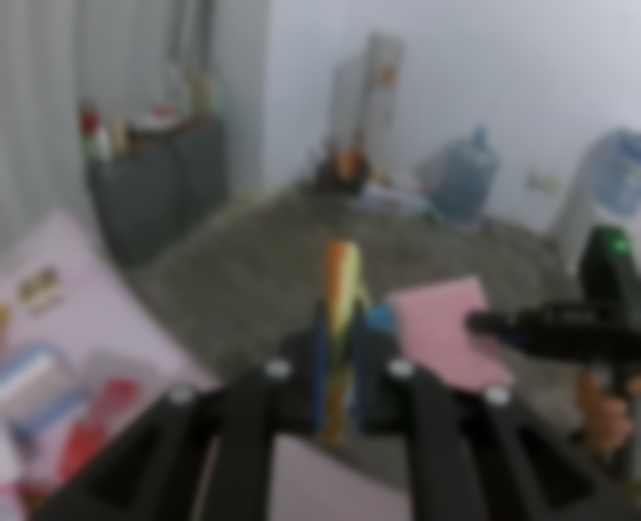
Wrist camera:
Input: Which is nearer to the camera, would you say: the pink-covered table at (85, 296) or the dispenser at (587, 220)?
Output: The pink-covered table
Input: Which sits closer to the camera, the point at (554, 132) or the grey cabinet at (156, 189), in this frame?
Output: The grey cabinet at (156, 189)
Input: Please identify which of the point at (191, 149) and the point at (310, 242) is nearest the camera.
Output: The point at (191, 149)
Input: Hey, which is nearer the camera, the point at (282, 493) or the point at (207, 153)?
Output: The point at (282, 493)
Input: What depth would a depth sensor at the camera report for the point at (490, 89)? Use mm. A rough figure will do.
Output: Approximately 1099 millimetres
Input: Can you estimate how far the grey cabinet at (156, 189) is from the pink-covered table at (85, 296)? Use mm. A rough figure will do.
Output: Approximately 709 millimetres
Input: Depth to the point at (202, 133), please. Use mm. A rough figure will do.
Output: Approximately 1016 millimetres
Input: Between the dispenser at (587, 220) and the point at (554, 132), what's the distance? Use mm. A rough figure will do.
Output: Approximately 440 millimetres
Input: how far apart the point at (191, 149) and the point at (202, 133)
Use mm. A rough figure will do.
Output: Approximately 79 millimetres
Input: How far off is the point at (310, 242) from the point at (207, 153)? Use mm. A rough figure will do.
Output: Approximately 529 millimetres
